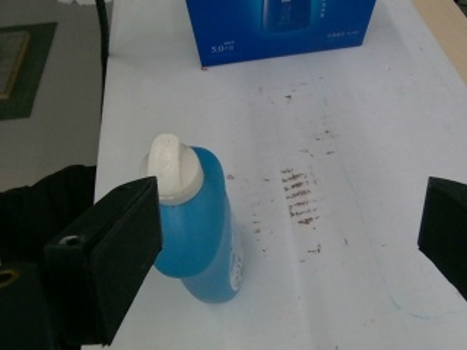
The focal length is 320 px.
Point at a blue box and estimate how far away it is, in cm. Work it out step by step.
Location: (247, 29)
Edge pixels: (194, 33), (364, 33)
Size in pixels = 364 − 194 = 170 px
True size ≈ 24.2 cm
Depth = focal length × true size / size in pixels = 320 × 24.2 / 170 = 45.6 cm
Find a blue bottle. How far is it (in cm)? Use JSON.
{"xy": [200, 257], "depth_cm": 18.1}
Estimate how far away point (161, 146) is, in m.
0.162
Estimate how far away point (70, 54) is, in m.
1.468
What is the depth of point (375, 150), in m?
0.393
